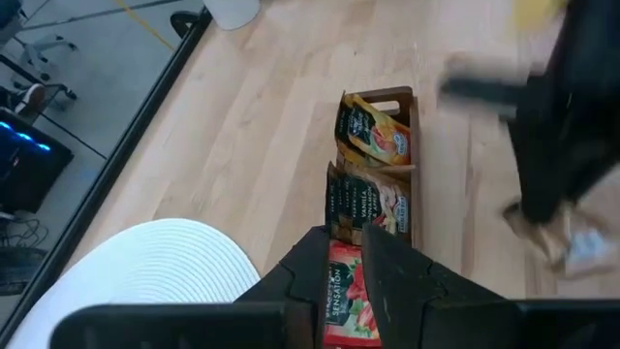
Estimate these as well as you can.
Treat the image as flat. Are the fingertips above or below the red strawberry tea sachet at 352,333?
In the image, the fingertips are above the red strawberry tea sachet at 352,333.

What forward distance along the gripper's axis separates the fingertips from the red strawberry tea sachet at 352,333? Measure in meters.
Still 0.071 m.

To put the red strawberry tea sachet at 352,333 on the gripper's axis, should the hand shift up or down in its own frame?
Shift down.

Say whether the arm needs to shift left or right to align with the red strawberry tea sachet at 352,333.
Right, no doubt.

